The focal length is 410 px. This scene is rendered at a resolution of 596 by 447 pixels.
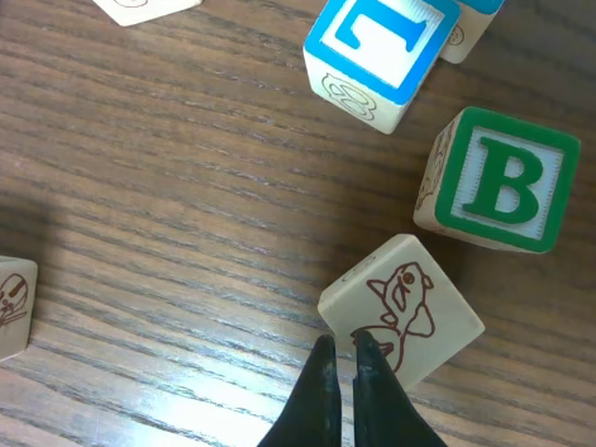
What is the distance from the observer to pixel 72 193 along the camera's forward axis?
0.139 m

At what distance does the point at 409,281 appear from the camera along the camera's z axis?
9.9 centimetres

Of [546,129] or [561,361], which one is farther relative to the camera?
[561,361]

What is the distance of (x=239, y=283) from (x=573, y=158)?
9.9cm

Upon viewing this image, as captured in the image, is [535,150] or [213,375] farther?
[213,375]

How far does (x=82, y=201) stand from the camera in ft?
0.455

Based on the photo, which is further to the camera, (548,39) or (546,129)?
(548,39)

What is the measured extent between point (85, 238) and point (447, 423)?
0.129 metres

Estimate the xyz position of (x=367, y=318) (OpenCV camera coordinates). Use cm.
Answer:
(1.7, 2.3, 10.0)

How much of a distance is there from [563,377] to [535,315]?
0.021 meters

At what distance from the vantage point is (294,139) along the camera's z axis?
132 millimetres

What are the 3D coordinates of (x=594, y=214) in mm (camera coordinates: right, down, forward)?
(93, -3, 120)

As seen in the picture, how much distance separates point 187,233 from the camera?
0.135 m

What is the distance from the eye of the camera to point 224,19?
13.5 centimetres

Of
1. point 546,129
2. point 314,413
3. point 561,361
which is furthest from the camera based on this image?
point 561,361

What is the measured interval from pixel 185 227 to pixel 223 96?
44mm

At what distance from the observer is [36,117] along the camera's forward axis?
0.464ft

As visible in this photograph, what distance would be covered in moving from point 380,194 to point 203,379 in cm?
8.1

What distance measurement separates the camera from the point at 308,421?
0.061m

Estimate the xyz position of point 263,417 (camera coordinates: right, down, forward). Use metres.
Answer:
(-0.010, 0.061, 0.130)

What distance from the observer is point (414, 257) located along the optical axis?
0.326 feet

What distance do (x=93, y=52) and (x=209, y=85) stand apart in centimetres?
4.1

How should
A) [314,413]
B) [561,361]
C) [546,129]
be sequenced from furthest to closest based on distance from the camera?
[561,361], [546,129], [314,413]
